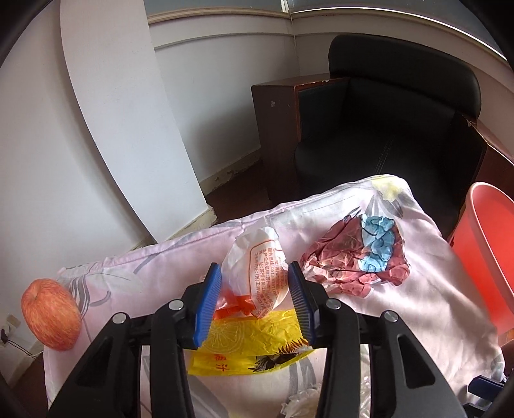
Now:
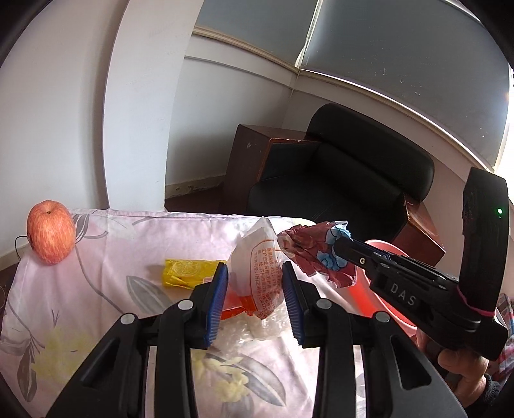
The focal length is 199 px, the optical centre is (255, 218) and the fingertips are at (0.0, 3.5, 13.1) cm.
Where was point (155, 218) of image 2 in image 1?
[160, 254]
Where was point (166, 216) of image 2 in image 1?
[174, 245]
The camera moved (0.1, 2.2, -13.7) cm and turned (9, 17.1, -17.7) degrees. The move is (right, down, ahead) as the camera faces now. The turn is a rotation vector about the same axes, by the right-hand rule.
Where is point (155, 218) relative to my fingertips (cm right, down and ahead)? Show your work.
Match in image 1: (160, 254)
Lens distortion: small
With the camera's turn undone = (160, 254) rotated by (-9, -17.1, 17.7) degrees = (53, 249)
Parallax in x = 53 − 155 = -102 px
Pixels from centre = 53 − 255 = -202 px
Depth = (focal length × move right − pixels from centre × move ahead) / parallax = (199 × 0.1 − (-202) × (-13.7)) / (-102) = (19.9 − 2767.4) / (-102) = -2747.5 / (-102) = 26.9 cm
Right of the camera ≈ -14.9 cm
Down from the camera ≈ 0.1 cm
From the fingertips = (right, down, depth) − fingertips = (-14.9, 0.1, 26.9) − (0.0, 3.5, 13.1) = (-14.9, -3.4, 13.8) cm
If I closed now, would that point be between the fingertips? no
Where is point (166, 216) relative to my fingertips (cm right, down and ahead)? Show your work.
Match in image 1: (174, 245)
Lens distortion: small
With the camera's turn undone = (174, 245) rotated by (-9, -17.1, 17.7) degrees = (78, 243)
Parallax in x = 78 − 166 = -88 px
Pixels from centre = 78 − 255 = -177 px
Depth = (focal length × move right − pixels from centre × move ahead) / parallax = (199 × 0.1 − (-177) × (-13.7)) / (-88) = (19.9 − 2424.9) / (-88) = -2405 / (-88) = 27.3 cm
Right of the camera ≈ -13.2 cm
Down from the camera ≈ -0.3 cm
From the fingertips = (right, down, depth) − fingertips = (-13.2, -0.3, 27.3) − (0.0, 3.5, 13.1) = (-13.2, -3.8, 14.2) cm
If I closed now, would that point be between the fingertips? no
